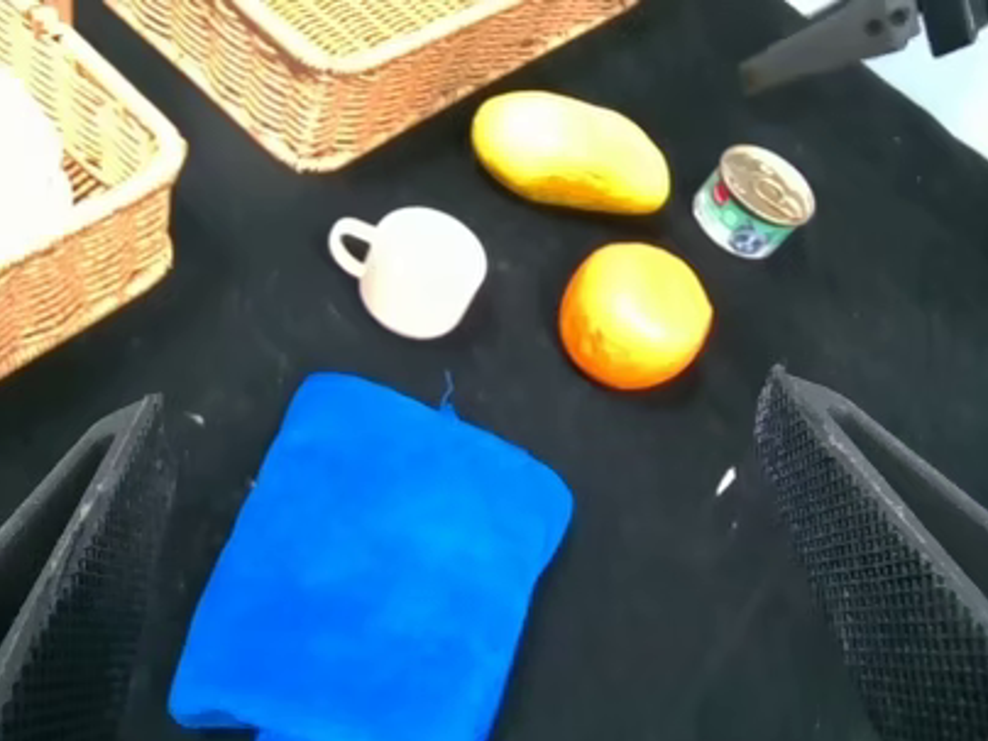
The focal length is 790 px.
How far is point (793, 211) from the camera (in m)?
0.48
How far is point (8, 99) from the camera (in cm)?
33.3
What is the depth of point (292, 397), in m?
0.35
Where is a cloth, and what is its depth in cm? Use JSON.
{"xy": [377, 588], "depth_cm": 28.7}
